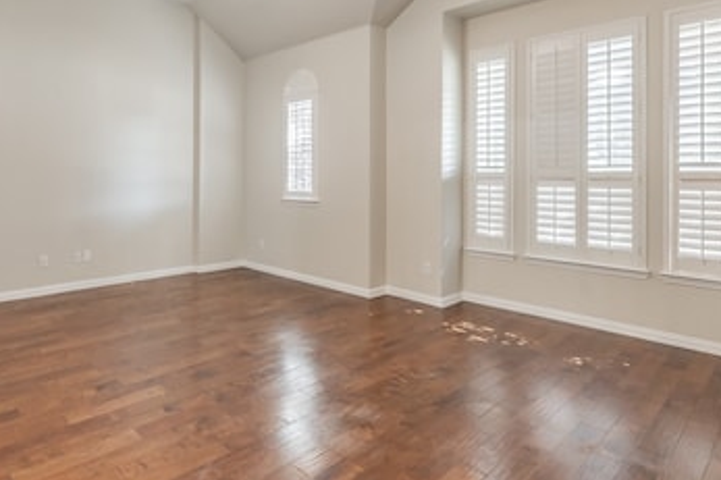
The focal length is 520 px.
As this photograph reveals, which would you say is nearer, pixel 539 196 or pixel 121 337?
pixel 121 337

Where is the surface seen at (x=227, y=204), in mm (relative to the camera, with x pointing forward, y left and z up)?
(6866, 1867, 500)

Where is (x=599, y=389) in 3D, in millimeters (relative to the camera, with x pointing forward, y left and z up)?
(3721, -1417, -891)

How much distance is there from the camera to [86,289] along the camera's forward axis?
535 centimetres

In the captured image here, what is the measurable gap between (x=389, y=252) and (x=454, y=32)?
2.39 metres

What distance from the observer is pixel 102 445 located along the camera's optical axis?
250 cm

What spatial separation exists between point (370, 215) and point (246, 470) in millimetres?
3584

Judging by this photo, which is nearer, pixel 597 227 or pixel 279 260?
pixel 597 227

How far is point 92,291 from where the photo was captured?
17.4 feet

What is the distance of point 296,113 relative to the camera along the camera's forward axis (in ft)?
20.8

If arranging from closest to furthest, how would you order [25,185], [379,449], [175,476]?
[175,476] → [379,449] → [25,185]

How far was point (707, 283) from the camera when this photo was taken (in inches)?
177

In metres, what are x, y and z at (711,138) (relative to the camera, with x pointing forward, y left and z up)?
(4.29, -2.49, 0.79)

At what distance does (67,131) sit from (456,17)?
4265mm

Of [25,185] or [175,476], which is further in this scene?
[25,185]

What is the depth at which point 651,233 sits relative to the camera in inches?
184

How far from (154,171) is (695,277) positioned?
209 inches

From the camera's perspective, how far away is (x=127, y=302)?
4.99 metres

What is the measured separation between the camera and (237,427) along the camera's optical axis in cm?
281

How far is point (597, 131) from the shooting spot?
4760mm

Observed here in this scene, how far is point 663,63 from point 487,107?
4.73 feet

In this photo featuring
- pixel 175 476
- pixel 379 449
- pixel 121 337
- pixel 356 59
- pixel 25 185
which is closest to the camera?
pixel 175 476

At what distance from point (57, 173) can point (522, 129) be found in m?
4.75
